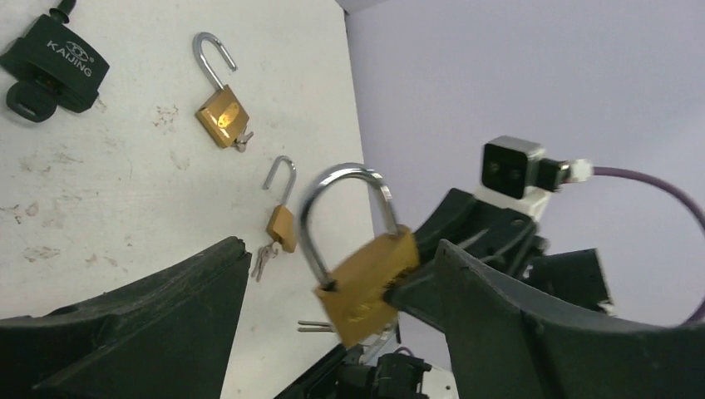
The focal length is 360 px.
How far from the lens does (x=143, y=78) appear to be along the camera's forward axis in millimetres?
353

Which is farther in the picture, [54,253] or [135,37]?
[135,37]

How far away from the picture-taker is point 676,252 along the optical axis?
0.65 metres

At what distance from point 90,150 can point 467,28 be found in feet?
2.52

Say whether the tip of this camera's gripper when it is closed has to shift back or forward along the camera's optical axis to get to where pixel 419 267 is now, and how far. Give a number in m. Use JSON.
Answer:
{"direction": "forward", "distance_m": 0.073}

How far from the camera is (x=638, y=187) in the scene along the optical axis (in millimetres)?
671

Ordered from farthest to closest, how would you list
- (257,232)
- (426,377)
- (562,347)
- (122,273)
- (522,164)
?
1. (426,377)
2. (257,232)
3. (122,273)
4. (522,164)
5. (562,347)

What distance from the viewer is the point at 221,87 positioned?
43.4 cm

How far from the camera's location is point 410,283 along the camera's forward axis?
0.687ft

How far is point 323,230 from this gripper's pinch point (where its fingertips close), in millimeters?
487

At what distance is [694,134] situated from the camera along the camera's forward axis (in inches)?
25.28

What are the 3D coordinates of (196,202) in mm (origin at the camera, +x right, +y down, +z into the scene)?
(-169, -2, 393)

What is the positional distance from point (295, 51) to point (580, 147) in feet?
1.91

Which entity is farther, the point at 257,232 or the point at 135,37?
the point at 257,232

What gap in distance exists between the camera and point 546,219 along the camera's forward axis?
28.94 inches

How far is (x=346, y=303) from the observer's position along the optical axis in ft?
0.64

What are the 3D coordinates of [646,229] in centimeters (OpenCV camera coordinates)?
(55.4, 4.7, 66.6)

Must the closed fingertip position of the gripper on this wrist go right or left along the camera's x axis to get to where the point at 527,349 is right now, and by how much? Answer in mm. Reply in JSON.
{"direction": "right", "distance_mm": 38}

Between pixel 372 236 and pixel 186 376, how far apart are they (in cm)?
74.0

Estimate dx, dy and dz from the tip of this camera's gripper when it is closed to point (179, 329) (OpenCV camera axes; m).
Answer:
(-0.038, 0.015, -0.058)

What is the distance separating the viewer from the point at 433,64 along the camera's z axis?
0.82 m

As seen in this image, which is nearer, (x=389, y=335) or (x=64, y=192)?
(x=64, y=192)

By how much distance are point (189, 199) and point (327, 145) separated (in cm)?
34.6

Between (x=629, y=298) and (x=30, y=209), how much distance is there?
2.920ft

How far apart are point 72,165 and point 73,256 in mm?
73

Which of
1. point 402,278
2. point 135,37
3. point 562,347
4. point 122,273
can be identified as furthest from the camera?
point 135,37

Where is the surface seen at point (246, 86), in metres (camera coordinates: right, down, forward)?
(-0.143, -0.162, 0.494)
